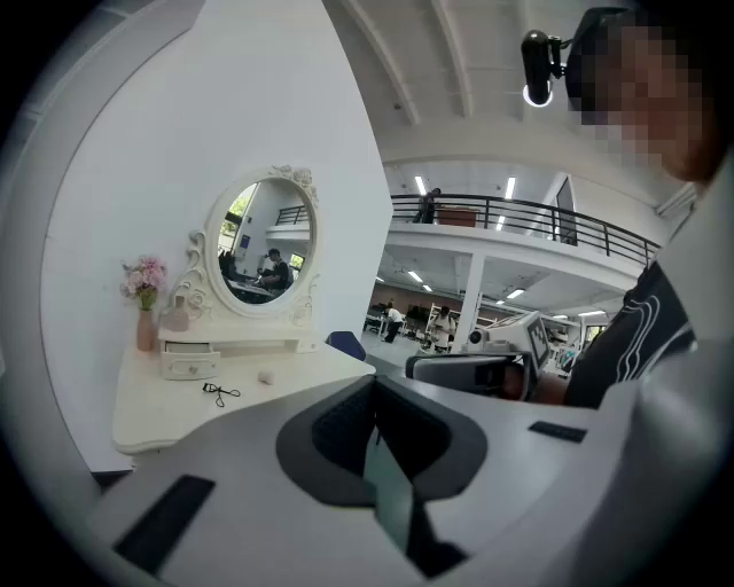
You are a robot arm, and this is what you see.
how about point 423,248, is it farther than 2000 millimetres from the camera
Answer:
yes
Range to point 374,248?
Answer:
Roughly 145.8 centimetres from the viewpoint.
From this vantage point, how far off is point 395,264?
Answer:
About 465.0 centimetres from the camera.
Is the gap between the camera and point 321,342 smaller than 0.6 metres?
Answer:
no
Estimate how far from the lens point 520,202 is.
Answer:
Estimated at 257.8 centimetres.
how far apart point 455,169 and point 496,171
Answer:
approx 102.7 centimetres
